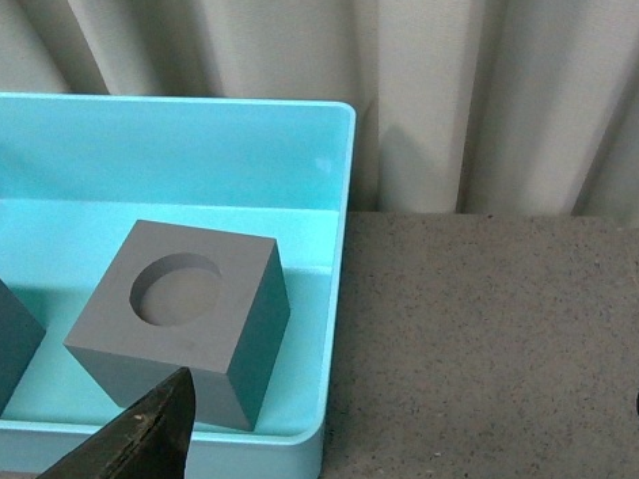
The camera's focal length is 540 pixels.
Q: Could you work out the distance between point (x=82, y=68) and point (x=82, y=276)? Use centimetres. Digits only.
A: 15.1
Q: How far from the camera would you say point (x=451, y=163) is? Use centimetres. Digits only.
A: 41.0
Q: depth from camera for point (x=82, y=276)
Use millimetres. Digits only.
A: 419
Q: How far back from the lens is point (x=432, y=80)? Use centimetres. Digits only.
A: 35.7
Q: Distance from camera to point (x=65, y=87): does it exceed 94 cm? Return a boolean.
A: false
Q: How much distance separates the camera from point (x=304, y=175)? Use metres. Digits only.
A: 0.425
